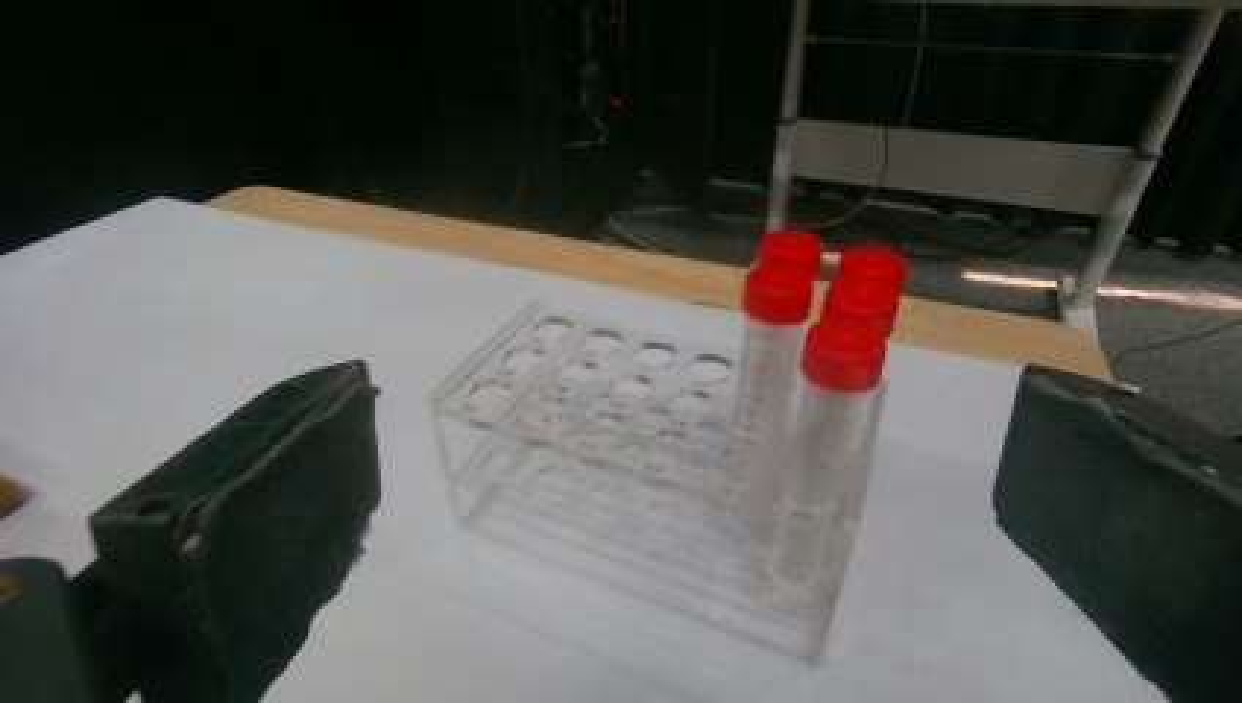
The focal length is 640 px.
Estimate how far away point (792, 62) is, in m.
1.499
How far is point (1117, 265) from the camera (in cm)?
173.1
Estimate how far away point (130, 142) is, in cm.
117.2
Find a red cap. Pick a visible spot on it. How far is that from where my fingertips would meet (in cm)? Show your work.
Where the fingertips would meet: pixel (669, 387), depth ~ 11.2 cm
Red cap: pixel (842, 347), depth ~ 16.3 cm
Forward = object depth - fingertip depth = 16.3 - 11.2 = 5.1 cm
Right of the fingertips ~ 4.8 cm
Down from the fingertips ~ -0.7 cm
Total distance = sqrt(forward**2 + right**2 + down**2) = sqrt(5.1**2 + 4.8**2 + (-0.7)**2) = 7.0 cm
